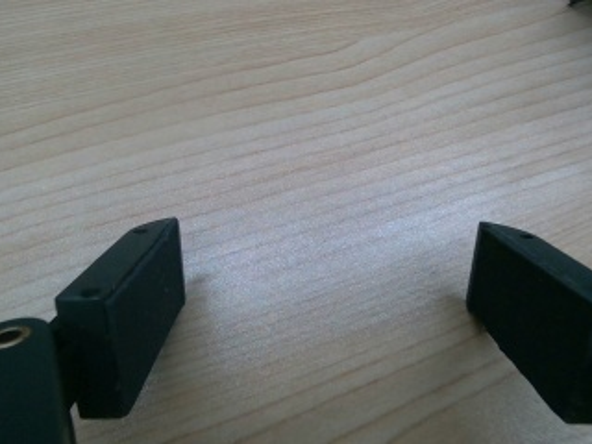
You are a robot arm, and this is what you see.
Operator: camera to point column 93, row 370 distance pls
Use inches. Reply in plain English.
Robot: About 2.6 inches.
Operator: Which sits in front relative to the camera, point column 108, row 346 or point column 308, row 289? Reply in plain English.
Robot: Should be point column 108, row 346.
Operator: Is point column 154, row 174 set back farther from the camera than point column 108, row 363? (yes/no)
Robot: Yes.
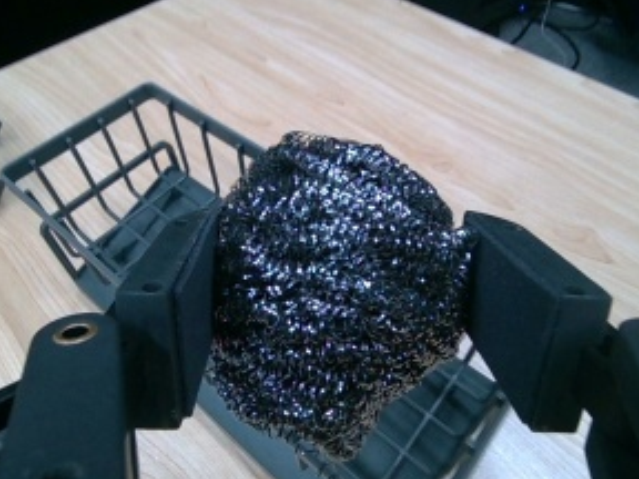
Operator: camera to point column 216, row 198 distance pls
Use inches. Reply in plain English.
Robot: About 11.3 inches.
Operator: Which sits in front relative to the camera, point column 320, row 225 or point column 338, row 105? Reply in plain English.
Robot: Should be point column 320, row 225.
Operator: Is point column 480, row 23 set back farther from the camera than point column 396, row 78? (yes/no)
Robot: Yes.
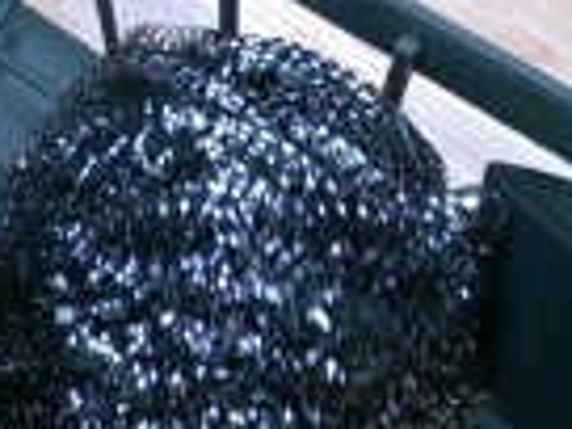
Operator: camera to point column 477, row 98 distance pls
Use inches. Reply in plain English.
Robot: About 3.9 inches.
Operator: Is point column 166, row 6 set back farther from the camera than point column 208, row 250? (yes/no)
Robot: Yes.
